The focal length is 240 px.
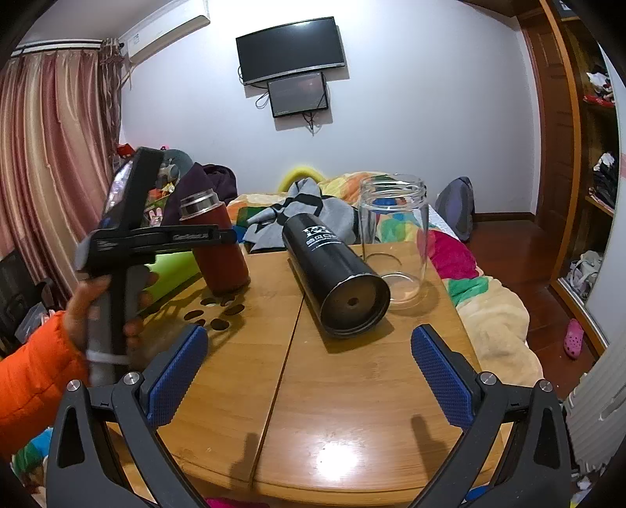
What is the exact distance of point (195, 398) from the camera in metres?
0.16

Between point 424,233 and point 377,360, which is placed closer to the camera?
point 377,360

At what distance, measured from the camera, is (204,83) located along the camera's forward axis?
4.709ft

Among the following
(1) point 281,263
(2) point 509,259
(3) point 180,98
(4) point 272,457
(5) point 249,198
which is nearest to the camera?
(4) point 272,457

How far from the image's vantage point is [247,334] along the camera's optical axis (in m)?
0.23

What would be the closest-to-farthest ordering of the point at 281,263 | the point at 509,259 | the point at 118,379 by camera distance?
the point at 118,379
the point at 281,263
the point at 509,259

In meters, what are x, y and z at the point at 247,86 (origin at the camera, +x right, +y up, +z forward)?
(-0.451, 1.311, 1.454)

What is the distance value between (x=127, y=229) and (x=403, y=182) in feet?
0.81

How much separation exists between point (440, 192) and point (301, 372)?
6.410 ft

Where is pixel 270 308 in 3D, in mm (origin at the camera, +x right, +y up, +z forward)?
(-40, -54, 263)

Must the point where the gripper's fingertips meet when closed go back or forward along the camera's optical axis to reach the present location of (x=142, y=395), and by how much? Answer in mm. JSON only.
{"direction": "back", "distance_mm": 73}

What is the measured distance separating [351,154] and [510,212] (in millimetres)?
1623

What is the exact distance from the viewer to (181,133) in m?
1.67

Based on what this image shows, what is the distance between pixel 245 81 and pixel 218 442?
195.2 centimetres

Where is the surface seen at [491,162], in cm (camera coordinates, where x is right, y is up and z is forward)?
(155.1, 81.5, 147.2)

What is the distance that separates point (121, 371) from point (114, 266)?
0.312ft

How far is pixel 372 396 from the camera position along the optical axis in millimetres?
149

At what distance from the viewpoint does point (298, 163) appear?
1.74m

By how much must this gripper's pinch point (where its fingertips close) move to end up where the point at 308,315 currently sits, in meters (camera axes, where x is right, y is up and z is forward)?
(0.000, -0.021, 0.116)

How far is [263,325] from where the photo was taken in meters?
0.24

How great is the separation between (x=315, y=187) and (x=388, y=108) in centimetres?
128.3

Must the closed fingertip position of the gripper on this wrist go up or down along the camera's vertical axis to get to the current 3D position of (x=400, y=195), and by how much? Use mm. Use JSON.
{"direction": "up", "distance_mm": 91}

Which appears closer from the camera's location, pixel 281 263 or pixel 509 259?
pixel 281 263

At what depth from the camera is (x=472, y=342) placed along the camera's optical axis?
0.27 metres

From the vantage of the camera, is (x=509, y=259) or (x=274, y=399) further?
(x=509, y=259)

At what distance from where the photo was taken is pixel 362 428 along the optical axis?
0.420 feet

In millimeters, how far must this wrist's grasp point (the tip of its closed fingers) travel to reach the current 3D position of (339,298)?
66
